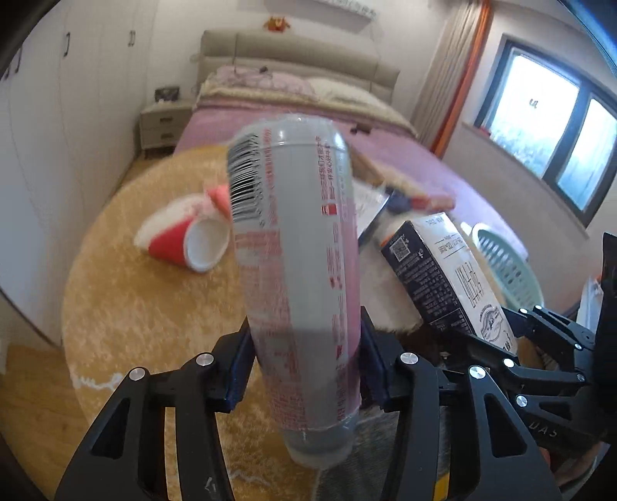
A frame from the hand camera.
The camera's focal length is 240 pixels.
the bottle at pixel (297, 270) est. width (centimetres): 4.5
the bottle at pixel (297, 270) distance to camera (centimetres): 8.1
